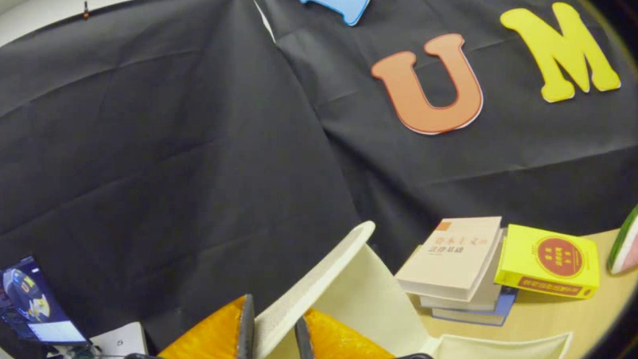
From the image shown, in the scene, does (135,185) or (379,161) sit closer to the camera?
(135,185)

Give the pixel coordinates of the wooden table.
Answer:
(598, 321)

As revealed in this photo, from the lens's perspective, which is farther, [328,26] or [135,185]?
[328,26]

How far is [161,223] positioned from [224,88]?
54.6 cm

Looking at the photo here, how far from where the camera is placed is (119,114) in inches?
22.94

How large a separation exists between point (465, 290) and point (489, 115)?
1.753ft

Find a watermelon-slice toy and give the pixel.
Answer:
(636, 234)

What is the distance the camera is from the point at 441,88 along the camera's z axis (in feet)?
2.165

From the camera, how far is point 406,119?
2.549 feet

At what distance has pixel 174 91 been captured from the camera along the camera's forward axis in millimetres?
680

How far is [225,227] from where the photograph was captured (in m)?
0.755

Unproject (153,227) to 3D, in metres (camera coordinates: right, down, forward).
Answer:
(-0.495, 0.166, 0.646)

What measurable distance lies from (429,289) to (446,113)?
0.556 meters

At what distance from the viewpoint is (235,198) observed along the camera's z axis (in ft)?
2.541

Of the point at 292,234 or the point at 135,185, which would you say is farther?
the point at 292,234

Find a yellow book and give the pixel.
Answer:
(552, 262)

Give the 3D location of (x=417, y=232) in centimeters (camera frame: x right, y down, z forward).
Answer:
(37.7, 22.2, 90.3)

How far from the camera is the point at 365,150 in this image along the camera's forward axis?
2.948ft

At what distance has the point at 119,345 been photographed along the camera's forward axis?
46.3 cm

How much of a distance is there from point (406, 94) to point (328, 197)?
0.485 meters

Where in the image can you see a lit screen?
[26, 297]
